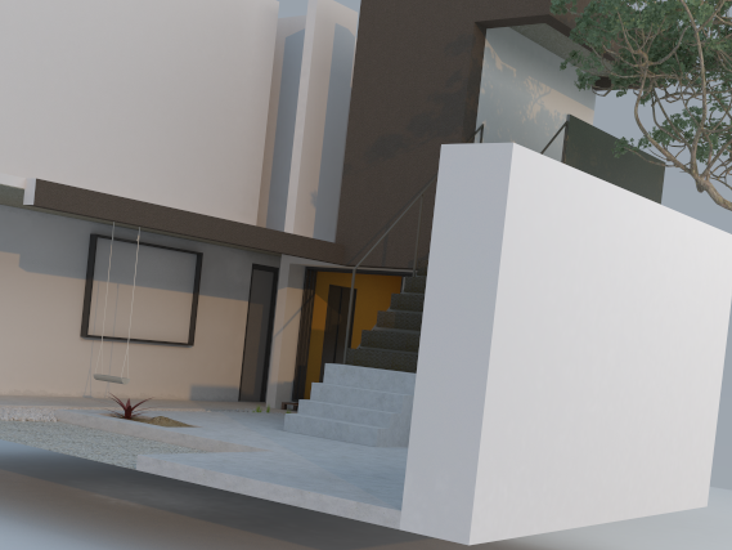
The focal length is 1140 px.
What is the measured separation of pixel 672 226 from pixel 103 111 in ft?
25.5

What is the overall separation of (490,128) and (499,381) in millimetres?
8370

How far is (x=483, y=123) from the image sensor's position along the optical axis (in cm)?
1459

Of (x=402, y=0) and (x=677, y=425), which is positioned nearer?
(x=677, y=425)

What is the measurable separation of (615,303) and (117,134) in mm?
8083

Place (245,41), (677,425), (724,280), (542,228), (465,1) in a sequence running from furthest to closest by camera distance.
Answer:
(245,41)
(465,1)
(724,280)
(677,425)
(542,228)

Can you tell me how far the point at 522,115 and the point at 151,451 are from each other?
7.97 m

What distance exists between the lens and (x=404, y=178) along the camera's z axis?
14598mm

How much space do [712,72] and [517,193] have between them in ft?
22.1

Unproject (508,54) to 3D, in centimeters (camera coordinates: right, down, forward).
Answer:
(181, -280, 1502)

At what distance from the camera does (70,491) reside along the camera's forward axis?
10.8 meters

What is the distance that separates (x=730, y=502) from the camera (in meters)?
16.6

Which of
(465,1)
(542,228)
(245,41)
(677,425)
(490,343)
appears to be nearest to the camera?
(490,343)

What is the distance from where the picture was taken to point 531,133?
15.7 m

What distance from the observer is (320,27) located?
53.2 ft

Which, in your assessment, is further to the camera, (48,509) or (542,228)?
(48,509)

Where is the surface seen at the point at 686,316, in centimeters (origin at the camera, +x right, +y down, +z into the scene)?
(255, 34, 928)

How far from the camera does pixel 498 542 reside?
10703mm

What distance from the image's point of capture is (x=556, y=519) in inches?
298

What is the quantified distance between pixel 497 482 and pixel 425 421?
57 cm

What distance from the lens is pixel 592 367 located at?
7.87 metres

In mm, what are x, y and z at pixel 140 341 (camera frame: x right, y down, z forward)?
(-2956, 874, 14743)
